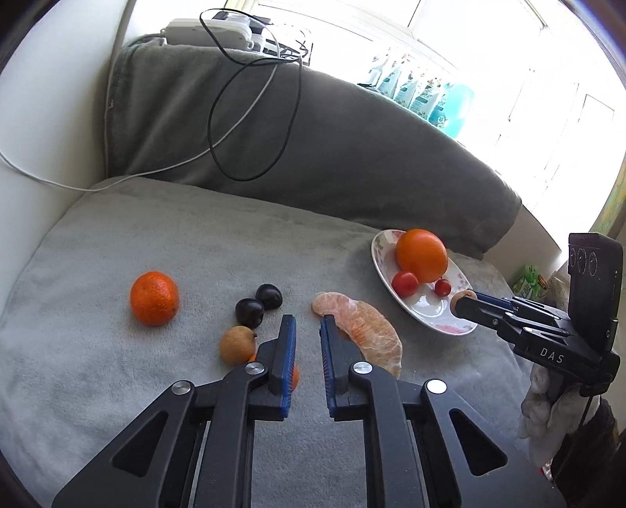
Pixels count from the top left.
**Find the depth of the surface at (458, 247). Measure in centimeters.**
46.4

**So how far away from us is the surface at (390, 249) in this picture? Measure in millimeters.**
311

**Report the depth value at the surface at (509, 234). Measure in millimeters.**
496

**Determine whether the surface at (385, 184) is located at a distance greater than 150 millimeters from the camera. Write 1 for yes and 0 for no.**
1

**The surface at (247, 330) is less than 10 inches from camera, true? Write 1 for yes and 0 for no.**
1

